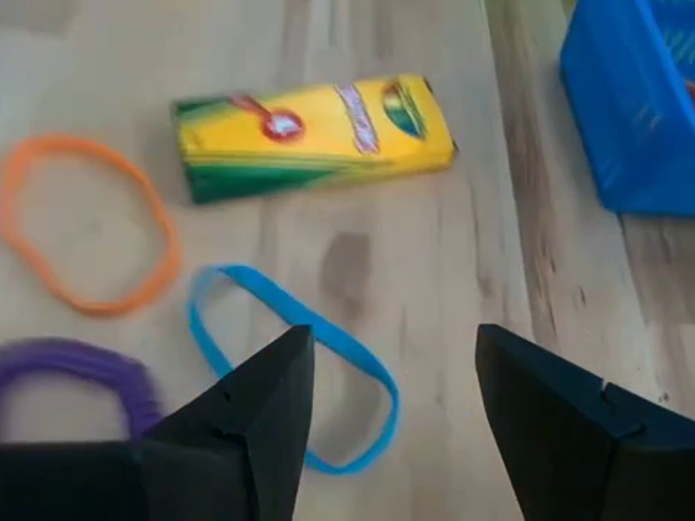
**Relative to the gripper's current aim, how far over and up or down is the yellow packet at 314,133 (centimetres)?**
Translate 2.7 centimeters to the left and 3.9 centimeters up.

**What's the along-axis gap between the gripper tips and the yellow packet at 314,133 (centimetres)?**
I'd say 7.6 centimeters.

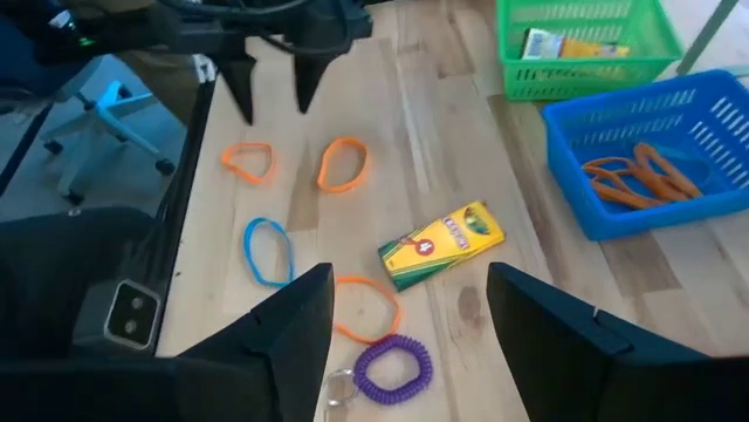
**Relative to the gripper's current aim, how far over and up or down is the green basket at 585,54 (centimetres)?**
Translate 18.9 centimeters to the right and 6.9 centimeters up.

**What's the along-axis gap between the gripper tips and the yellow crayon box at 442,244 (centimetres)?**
I'd say 17.8 centimeters.

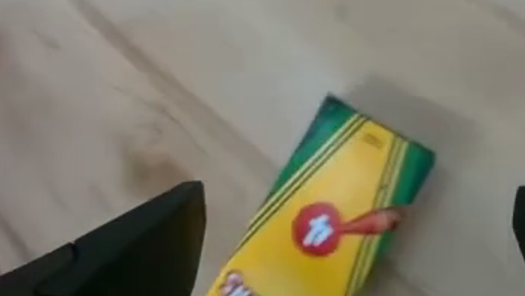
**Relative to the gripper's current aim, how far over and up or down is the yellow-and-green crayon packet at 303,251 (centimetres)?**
Translate 1.4 centimeters to the left and 2.3 centimeters down.

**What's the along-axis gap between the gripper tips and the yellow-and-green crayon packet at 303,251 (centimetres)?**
I'd say 2.0 centimeters.

